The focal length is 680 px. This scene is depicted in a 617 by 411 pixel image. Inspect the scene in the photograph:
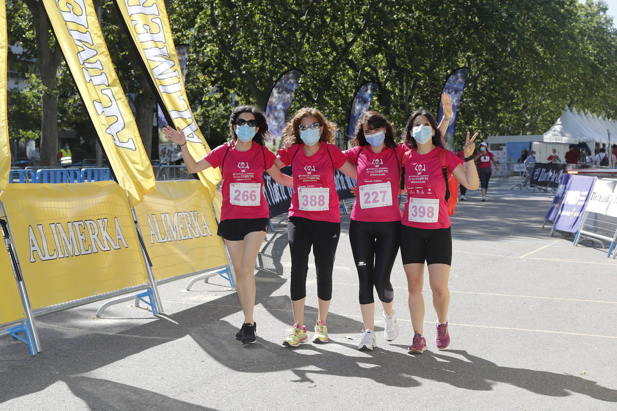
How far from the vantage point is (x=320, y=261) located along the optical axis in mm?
5770

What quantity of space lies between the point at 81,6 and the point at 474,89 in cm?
3046

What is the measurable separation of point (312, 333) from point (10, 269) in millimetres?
2637

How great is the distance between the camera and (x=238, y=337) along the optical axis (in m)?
5.89

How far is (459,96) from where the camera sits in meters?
25.5

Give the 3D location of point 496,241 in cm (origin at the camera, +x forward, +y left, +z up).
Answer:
(1305, -360, -68)

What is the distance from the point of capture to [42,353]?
18.4 feet

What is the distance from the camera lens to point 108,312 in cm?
708

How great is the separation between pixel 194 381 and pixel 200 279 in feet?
11.0

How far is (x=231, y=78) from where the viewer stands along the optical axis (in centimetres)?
2859

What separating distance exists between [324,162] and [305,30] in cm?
2233

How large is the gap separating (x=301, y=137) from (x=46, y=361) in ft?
8.93

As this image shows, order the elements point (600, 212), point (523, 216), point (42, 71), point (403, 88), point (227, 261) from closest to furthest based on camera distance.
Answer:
point (227, 261) → point (600, 212) → point (523, 216) → point (42, 71) → point (403, 88)

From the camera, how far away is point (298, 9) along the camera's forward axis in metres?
27.1

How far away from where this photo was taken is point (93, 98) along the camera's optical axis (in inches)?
270

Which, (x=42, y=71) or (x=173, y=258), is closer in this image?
(x=173, y=258)

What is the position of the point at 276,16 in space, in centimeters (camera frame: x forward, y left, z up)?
(2633, 124, 729)

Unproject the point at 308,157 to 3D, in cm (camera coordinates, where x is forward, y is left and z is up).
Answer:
(575, 0, 40)

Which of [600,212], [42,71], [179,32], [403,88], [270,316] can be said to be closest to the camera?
[270,316]

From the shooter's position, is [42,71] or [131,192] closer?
[131,192]

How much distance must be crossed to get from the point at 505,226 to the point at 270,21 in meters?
14.6

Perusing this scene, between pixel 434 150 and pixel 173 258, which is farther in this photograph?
pixel 173 258

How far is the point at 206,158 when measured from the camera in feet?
19.8
